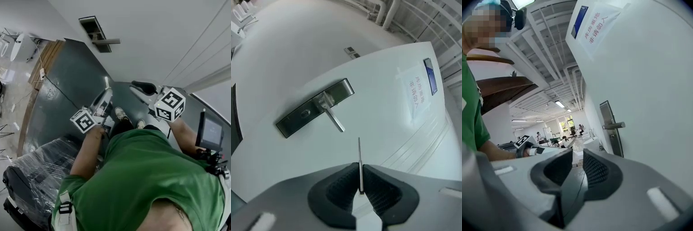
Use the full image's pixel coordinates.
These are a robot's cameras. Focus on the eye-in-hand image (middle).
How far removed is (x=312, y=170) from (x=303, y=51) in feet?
3.549

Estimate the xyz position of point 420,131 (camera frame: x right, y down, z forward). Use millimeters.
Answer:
(544, 116, 501)

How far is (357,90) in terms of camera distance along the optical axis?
0.352m

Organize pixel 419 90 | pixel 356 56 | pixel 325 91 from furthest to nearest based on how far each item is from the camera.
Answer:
pixel 356 56
pixel 419 90
pixel 325 91

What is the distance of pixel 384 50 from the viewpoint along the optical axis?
1.144 feet

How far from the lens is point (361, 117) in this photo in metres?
0.375

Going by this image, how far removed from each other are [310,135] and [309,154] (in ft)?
0.279

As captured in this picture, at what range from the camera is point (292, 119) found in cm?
29.9

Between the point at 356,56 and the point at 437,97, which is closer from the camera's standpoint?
the point at 437,97

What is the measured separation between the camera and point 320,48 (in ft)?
2.635

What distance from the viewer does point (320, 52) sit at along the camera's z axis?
31.12 inches

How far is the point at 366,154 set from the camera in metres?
0.415

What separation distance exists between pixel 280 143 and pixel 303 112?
16.6cm

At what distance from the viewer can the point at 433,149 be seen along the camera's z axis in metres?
0.556

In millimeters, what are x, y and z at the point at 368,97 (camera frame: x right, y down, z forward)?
(94, -82, 367)

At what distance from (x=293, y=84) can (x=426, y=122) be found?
114.0 cm

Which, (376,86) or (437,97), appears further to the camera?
(437,97)
